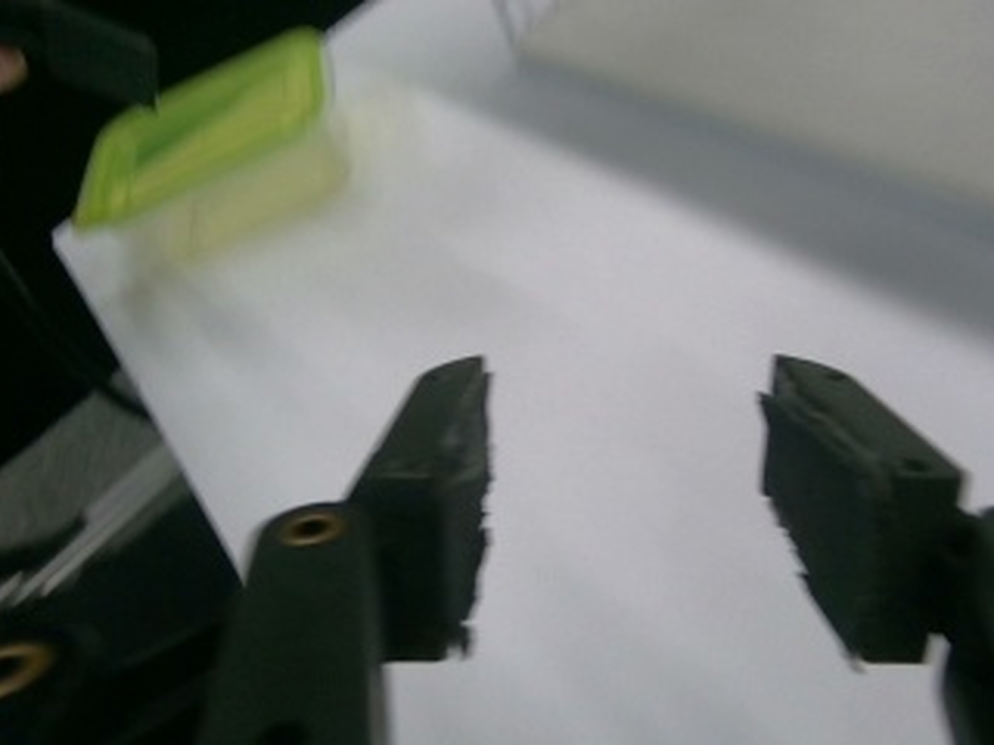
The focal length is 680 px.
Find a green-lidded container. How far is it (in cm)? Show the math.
Location: (206, 166)
Edge pixels: (75, 227), (327, 106)
Apparent span = sqrt((327 - 75)^2 + (227 - 106)^2) = 280 px
Physical span: about 14.9 cm
Depth = focal length * physical span / apparent span = 680 * 14.9 / 280 = 36.2 cm
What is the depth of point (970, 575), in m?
0.07
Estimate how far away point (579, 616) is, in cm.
21.7
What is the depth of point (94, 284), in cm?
40.9
